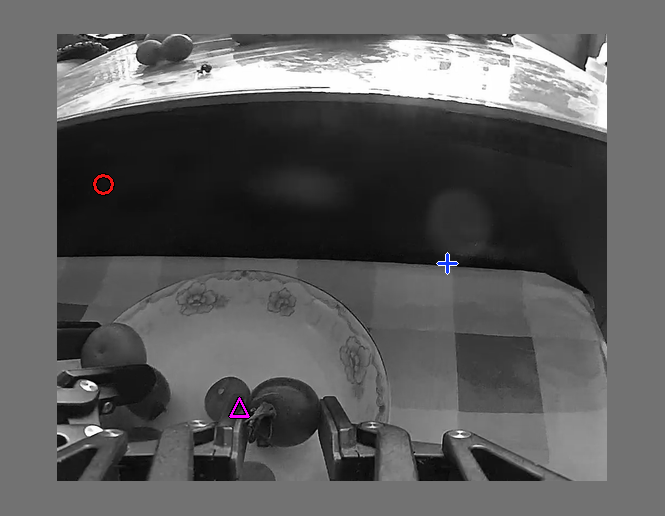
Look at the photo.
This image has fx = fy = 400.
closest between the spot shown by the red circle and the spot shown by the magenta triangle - the spot shown by the magenta triangle
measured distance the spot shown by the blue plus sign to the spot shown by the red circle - 254mm
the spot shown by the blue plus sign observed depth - 281mm
